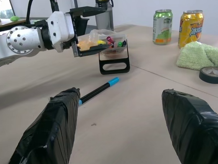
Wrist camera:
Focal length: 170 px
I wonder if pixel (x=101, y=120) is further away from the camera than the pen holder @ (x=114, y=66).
No
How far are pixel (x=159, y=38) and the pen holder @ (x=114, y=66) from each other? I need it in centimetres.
Approx. 21.5 cm
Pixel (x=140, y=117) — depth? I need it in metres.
Approx. 0.276 m
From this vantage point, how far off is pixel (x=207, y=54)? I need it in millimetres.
Approx. 388 mm
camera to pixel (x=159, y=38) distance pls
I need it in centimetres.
Approx. 55.5 cm
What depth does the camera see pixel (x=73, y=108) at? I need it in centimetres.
Approx. 9.0 cm
